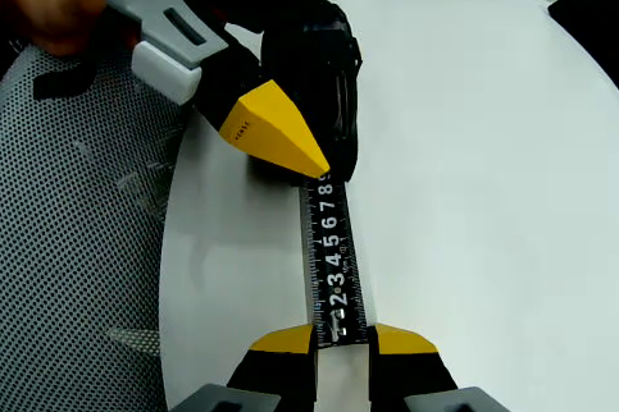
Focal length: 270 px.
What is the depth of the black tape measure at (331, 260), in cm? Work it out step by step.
Actual size ≈ 2.3 cm
Opposite edges: (306, 264), (355, 257)
Apparent size = √((355 - 306)² + (264 - 257)²) = 49 px
Depth = focal length × actual size / apparent size = 270 × 2.3 / 49 = 12.7 cm
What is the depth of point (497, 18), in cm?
27.5
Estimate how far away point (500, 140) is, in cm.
17.5
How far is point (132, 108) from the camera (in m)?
0.162
